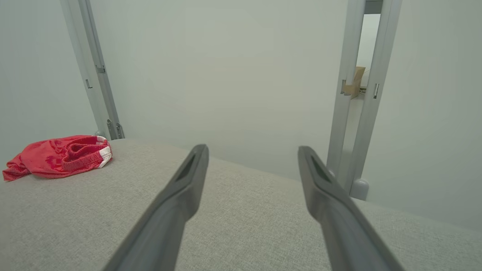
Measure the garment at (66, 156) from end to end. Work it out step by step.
Physical size ≈ 22.3 cm
Edges: (7, 165), (111, 150)
Apparent size = √((111 - 7)² + (165 - 150)²) = 105 px
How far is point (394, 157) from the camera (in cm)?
55.0
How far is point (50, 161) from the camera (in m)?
0.421
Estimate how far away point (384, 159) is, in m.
0.562
